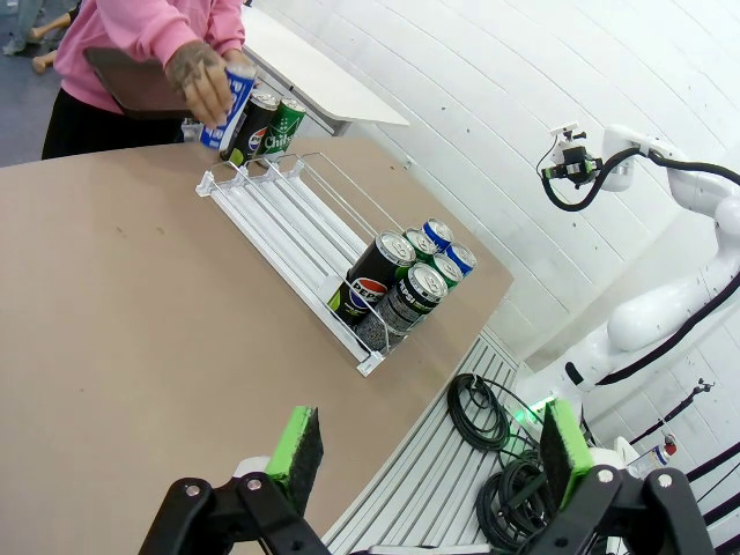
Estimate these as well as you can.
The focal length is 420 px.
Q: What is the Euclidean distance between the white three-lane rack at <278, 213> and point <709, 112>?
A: Approx. 1.837 metres.
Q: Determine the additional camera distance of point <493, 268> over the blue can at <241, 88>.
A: Approx. 0.456 metres.
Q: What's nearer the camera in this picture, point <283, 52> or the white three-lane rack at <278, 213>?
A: The white three-lane rack at <278, 213>.
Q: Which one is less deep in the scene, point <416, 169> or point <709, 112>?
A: Point <709, 112>.
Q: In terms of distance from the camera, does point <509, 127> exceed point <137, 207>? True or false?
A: True.
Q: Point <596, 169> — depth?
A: Approx. 0.842 metres.
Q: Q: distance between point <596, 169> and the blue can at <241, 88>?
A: Approx. 0.767 metres.
